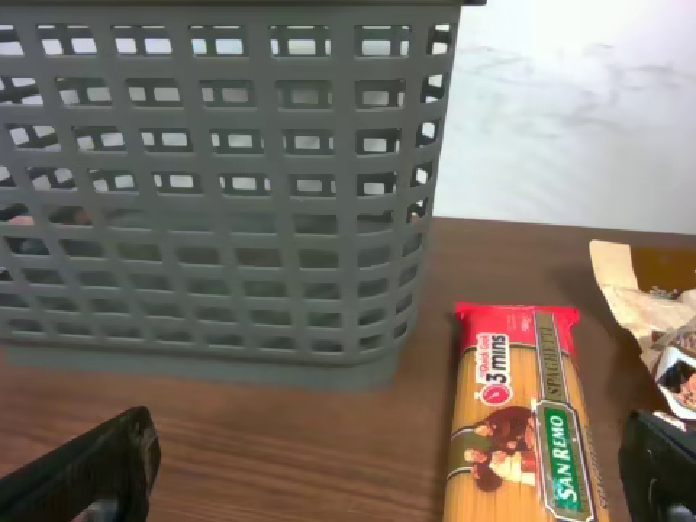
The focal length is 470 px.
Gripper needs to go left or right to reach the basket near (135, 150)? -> left
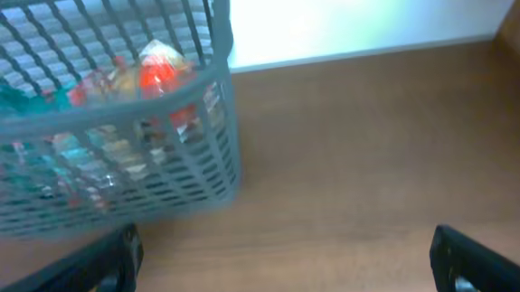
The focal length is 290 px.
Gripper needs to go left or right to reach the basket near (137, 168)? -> left
